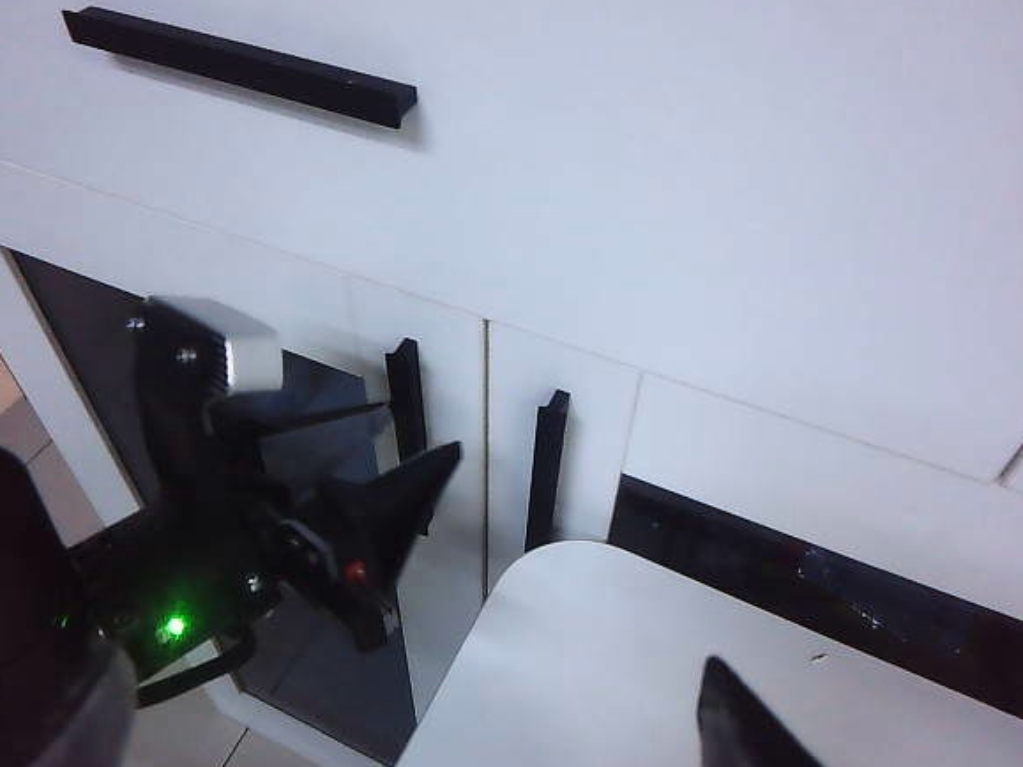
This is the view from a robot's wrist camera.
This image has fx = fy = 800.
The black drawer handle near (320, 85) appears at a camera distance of 10.9 inches.
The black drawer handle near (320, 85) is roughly 0.6 inches across.
